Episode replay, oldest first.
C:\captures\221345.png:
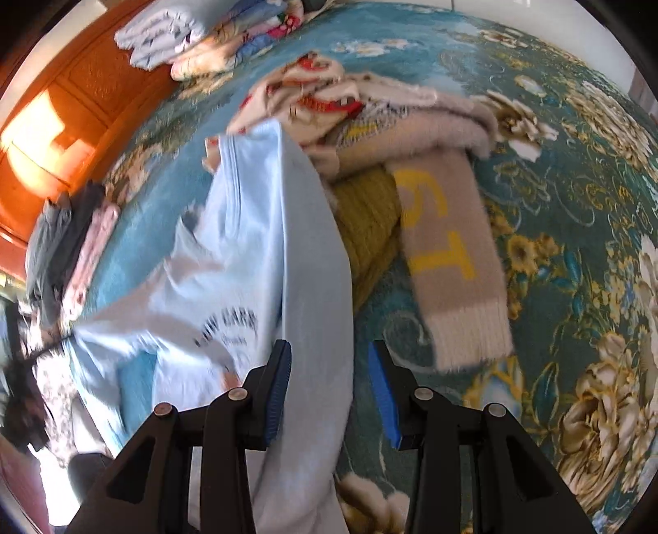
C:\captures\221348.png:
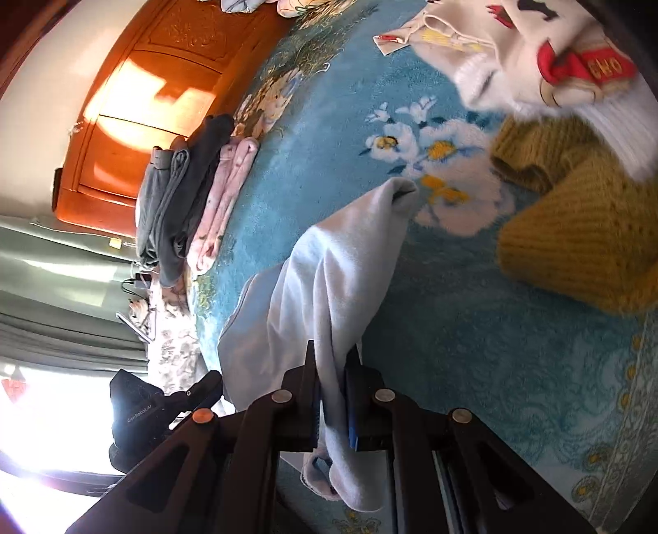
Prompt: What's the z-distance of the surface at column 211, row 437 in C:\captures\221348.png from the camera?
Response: It's about 5.7 centimeters away.

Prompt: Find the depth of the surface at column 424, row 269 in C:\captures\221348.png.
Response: About 18.2 centimeters from the camera.

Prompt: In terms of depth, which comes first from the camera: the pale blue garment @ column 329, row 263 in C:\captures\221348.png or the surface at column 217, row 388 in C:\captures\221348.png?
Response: The pale blue garment @ column 329, row 263 in C:\captures\221348.png is nearer the lens.

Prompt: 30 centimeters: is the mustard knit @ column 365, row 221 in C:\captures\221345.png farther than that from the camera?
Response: nope

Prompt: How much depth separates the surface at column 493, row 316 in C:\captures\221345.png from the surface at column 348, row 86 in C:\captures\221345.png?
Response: 3.2 centimeters more distance.

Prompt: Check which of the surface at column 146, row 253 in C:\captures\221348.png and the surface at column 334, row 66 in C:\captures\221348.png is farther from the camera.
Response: The farther one is the surface at column 146, row 253 in C:\captures\221348.png.

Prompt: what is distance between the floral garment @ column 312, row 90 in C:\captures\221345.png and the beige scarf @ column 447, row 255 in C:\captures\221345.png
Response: Best guess: 21.5 centimeters.

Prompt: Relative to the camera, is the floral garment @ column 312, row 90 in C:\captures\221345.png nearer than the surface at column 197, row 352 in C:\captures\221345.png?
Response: yep

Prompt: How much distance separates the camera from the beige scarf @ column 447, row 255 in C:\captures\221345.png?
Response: Looks like 19.8 centimeters.

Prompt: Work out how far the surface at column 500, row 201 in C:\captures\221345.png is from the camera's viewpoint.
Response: 21.2 centimeters, roughly.

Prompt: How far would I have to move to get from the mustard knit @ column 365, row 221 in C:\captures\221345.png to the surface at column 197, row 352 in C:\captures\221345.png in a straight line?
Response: About 22.8 centimeters apart.

